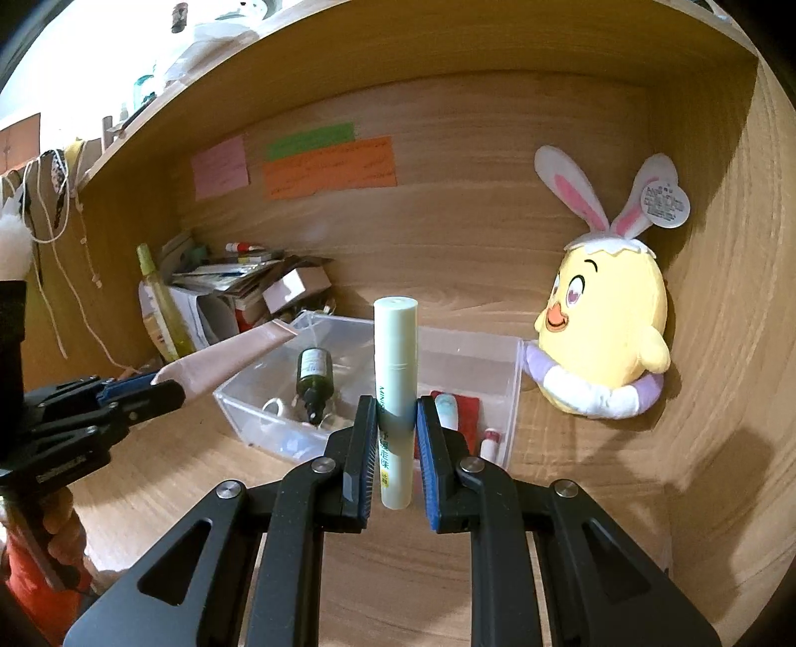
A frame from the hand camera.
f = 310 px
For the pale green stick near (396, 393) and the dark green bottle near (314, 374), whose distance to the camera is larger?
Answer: the dark green bottle
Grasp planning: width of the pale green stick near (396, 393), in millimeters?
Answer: roughly 14 millimeters
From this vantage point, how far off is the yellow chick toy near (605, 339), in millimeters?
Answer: roughly 207 millimeters
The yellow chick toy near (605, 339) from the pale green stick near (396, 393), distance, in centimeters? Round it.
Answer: roughly 20 centimeters
